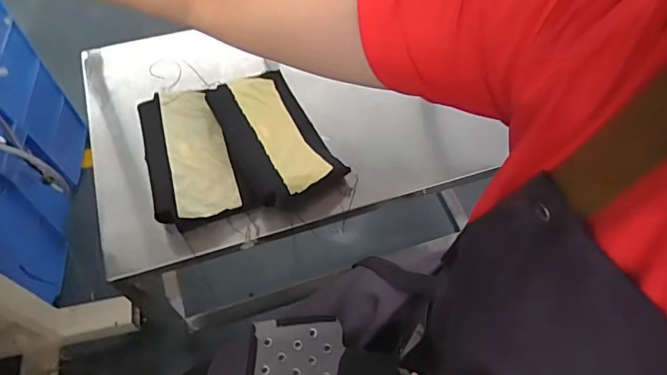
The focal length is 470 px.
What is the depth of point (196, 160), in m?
0.715
